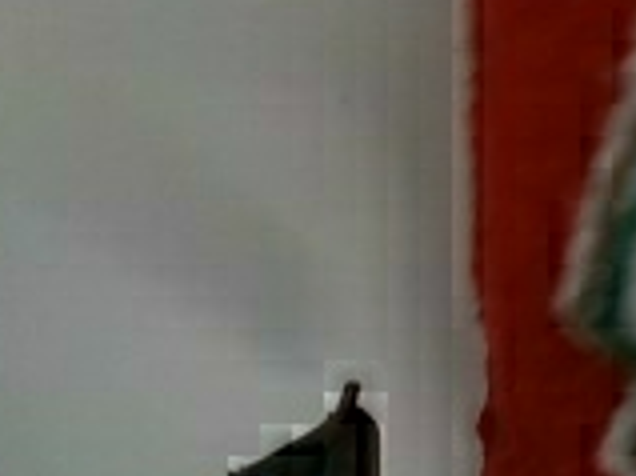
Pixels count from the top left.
### what depth is the spot at <286, 254> at
Measure in inches.
around 7.2 inches

### how far away is the spot at <350, 94> from the camera in this shot
Measure in inches.
around 7.2 inches

### What's the straight distance from the spot at <286, 254> over to the spot at <350, 94>, in inches?
around 1.0 inches

### Guess how far the spot at <294, 18> is from the lens. Measure in inches.
around 7.2 inches

